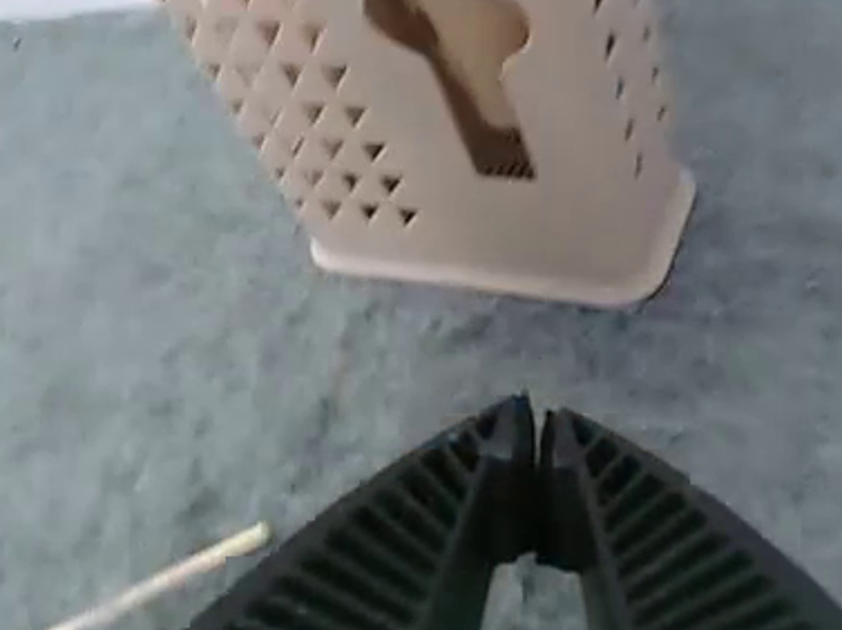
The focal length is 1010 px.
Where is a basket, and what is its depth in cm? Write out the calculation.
Location: (425, 79)
Edge pixels: (215, 87), (652, 5)
Size in pixels = sqrt((652 - 215)^2 + (87 - 5)^2) = 445 px
Real size: about 14.0 cm
Depth = focal length * real size / size in pixels = 1010 * 14.0 / 445 = 31.8 cm
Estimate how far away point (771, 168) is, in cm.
33.2
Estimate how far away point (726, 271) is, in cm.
31.0
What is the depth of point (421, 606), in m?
0.093
